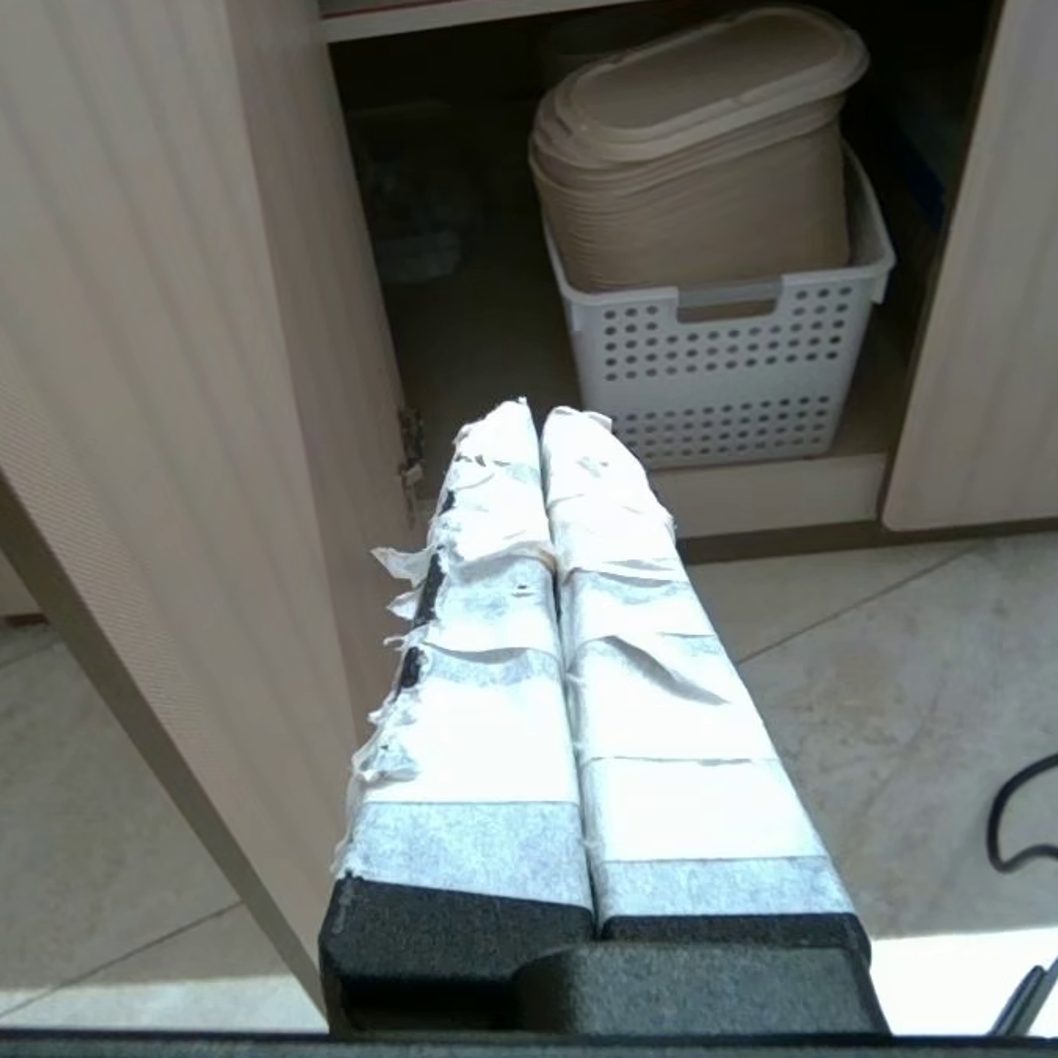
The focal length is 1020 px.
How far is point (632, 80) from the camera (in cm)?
75.3
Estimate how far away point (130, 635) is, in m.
0.291
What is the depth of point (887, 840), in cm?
73.9
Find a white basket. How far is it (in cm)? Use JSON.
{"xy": [712, 362], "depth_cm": 83.0}
